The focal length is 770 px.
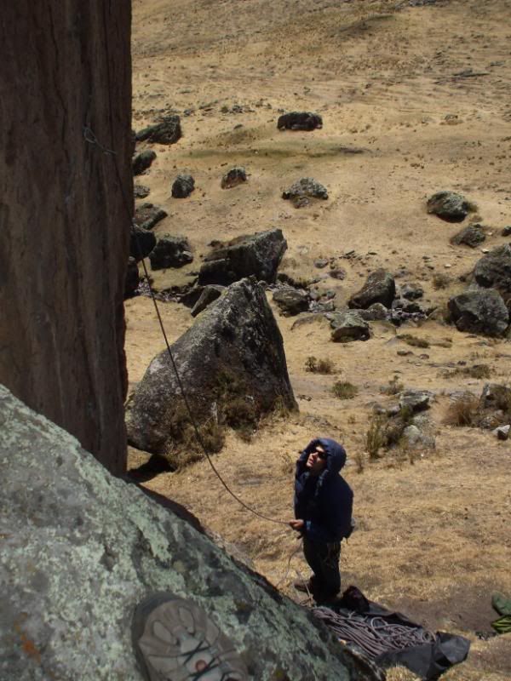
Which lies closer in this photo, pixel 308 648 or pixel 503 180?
pixel 308 648

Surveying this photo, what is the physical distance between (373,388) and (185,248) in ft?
31.5

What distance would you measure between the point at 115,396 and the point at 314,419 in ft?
15.8

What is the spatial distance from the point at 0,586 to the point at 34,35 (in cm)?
269

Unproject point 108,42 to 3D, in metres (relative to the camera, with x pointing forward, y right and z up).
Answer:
(4.73, -0.90, 1.82)

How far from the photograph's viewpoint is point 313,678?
2820 mm

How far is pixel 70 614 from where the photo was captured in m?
2.38

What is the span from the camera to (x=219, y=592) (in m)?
2.81

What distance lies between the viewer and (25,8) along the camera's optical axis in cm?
372

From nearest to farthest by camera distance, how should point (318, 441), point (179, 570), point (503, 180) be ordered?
1. point (179, 570)
2. point (318, 441)
3. point (503, 180)

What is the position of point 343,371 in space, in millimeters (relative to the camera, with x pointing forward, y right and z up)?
(12773, 1454, -513)

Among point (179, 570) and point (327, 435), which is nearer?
point (179, 570)

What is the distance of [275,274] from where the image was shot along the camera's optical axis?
18469mm

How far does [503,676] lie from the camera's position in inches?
172

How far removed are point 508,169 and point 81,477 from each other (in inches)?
874

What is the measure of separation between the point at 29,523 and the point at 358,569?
4.02 metres

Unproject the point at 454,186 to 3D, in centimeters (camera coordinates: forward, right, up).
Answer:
(2198, 564, 436)

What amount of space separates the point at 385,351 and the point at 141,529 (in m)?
11.3

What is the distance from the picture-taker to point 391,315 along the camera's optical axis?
1620 centimetres

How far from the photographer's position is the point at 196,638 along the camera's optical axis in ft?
8.07

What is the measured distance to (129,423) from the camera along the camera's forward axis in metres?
8.88

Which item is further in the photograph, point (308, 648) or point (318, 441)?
point (318, 441)

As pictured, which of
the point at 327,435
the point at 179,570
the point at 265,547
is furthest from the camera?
the point at 327,435
